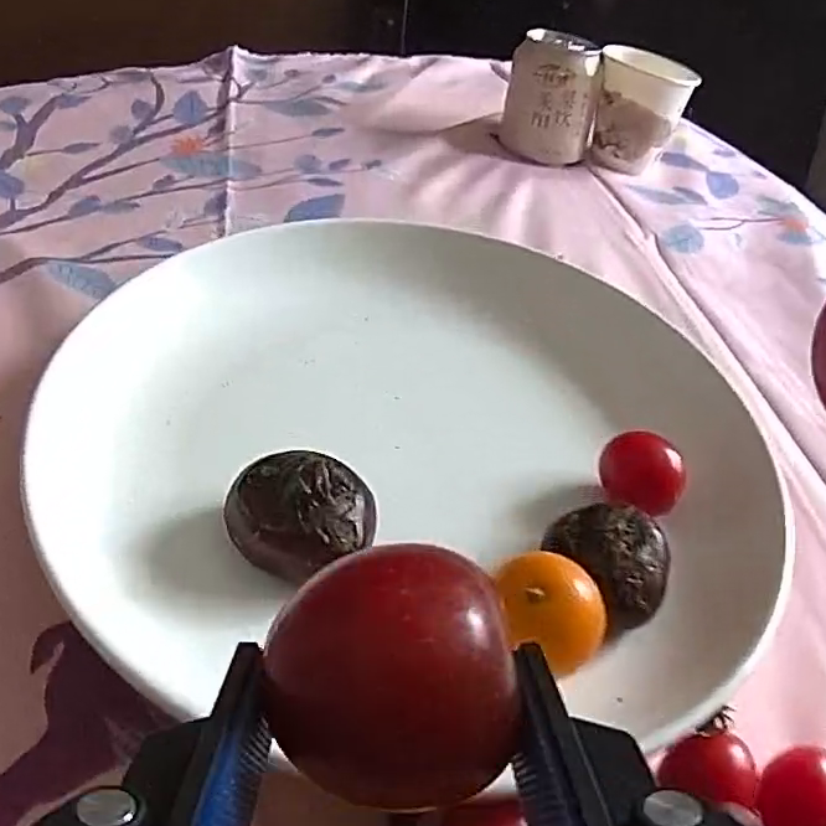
Would lifting the paper cup straight up in the picture leave it on the left side of the image?
no
Excluding the object nearer the right edge of the view, which one remains, the paper cup or the dark red plum?
the dark red plum
Picture this frame reflected across its horizontal center line. On which side of the cherry tomato at [643, 471], right or left, does the dark red plum land?
left
